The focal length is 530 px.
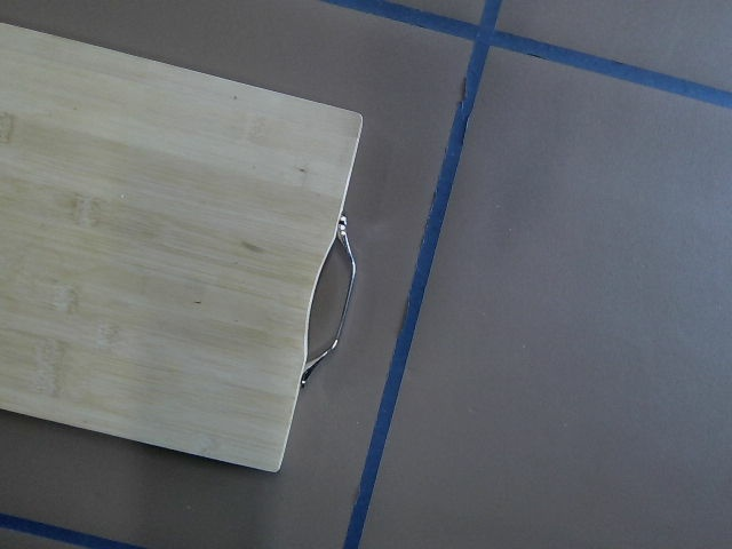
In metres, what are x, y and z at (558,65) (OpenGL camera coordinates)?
(0.127, 0.137, -0.348)

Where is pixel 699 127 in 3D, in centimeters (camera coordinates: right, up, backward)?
(22.4, 9.8, -35.4)

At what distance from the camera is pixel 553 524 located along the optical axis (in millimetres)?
366

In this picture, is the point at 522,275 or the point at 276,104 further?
the point at 522,275

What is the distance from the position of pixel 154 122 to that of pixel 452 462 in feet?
0.97

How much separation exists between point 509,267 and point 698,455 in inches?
7.46

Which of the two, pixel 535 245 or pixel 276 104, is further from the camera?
pixel 535 245

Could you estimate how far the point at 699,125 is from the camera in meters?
0.35

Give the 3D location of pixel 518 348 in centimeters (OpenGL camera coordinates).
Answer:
(10.4, -5.2, -36.0)

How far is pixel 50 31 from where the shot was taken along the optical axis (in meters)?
0.34

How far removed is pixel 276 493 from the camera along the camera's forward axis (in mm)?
359

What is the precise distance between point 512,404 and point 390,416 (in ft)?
0.28

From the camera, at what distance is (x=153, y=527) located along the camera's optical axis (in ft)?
1.17

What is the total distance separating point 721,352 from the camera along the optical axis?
364mm

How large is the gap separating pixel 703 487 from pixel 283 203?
352 millimetres

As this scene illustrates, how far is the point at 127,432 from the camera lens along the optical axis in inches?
13.50

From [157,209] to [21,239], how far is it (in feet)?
0.29

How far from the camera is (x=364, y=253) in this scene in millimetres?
352

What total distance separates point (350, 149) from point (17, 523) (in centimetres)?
33.6

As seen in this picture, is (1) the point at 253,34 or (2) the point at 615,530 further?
(2) the point at 615,530

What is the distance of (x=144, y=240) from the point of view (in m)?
0.33
